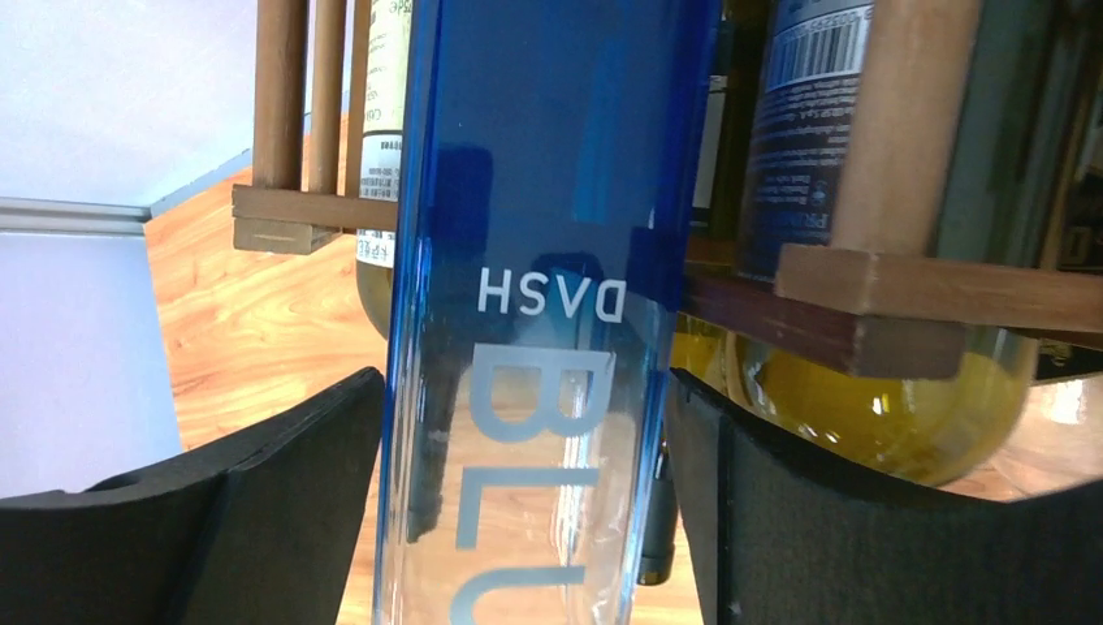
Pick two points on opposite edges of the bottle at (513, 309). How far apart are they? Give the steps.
True size ≈ 5.8 cm
Edge pixels: (394, 300), (673, 321)
Size in the image = √((673 - 394)² + (321 - 300)²) = 280 px
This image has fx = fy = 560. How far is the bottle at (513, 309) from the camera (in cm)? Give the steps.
Distance = focal length · true size / size in the image = 560 · 5.8 / 280 = 11.6 cm
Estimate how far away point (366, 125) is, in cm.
20.4
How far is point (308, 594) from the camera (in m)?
0.100
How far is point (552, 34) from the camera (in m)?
0.103
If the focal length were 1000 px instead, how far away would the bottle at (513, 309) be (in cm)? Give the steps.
Distance = focal length · true size / size in the image = 1000 · 5.8 / 280 = 20.7 cm
